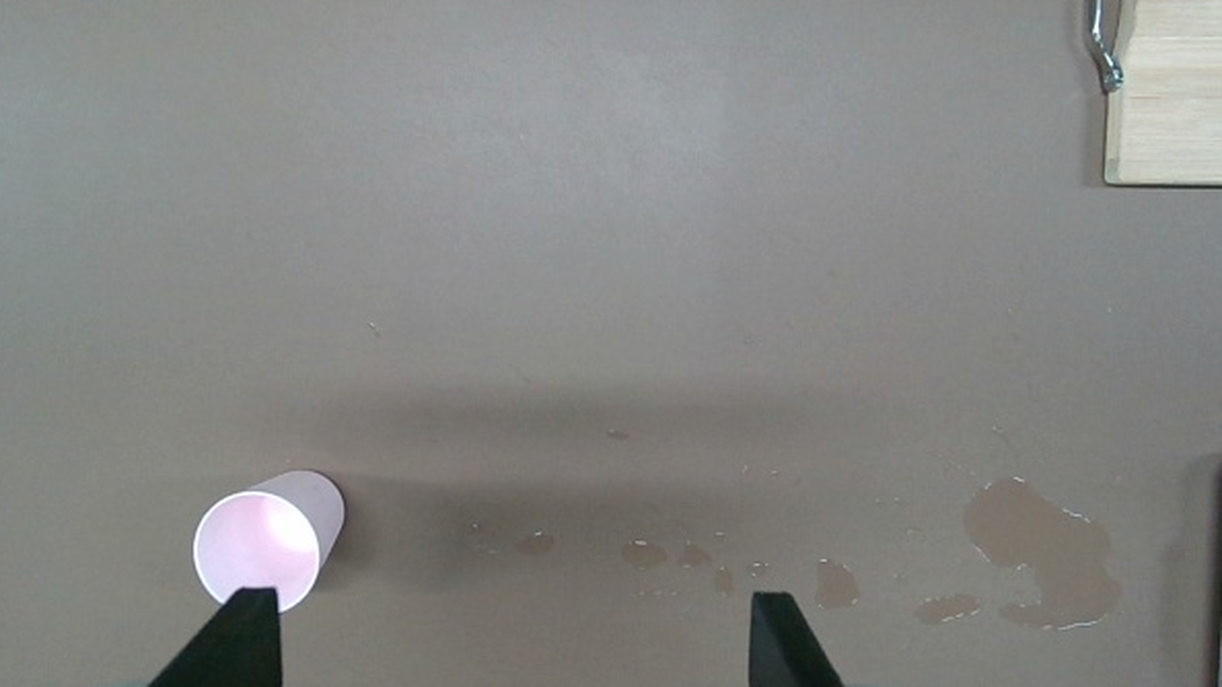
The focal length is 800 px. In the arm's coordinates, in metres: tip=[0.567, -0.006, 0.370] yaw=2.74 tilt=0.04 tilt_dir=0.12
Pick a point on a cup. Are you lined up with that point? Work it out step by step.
Cup: pixel (264, 535)
Spot straight below the gripper: (576, 337)
Offset right in the image ≈ -0.210 m
Offset up in the image ≈ -0.126 m
Image right, in the arm's axes = (cos(yaw), sin(yaw)) = (cos(2.74), sin(2.74)) = (-0.920, 0.391)
Image up, in the arm's axes = (-sin(yaw), cos(yaw)) = (-0.391, -0.920)
Move = offset right * image right + offset up * image up = -0.210 * (-0.920, 0.391) + (-0.126) * (-0.391, -0.920) = (0.242, 0.034) m
Target = tip + move = (0.567, -0.006) + (0.242, 0.034) = (0.809, 0.028) m
Distance to move = sqrt(0.242^2 + 0.034^2) = 0.244 m
Lined up (within 0.02 m)? 0.244 >= 0.02, so no
